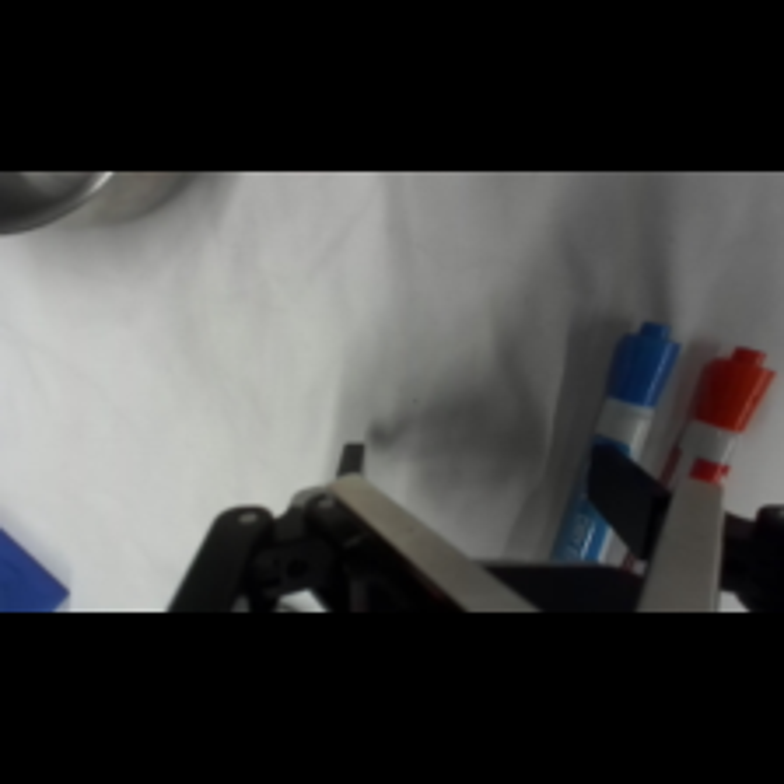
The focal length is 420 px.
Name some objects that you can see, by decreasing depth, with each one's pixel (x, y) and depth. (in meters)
1. metal bowl: [29, 201]; 0.164 m
2. blue marker: [642, 365]; 0.152 m
3. red marker: [729, 390]; 0.149 m

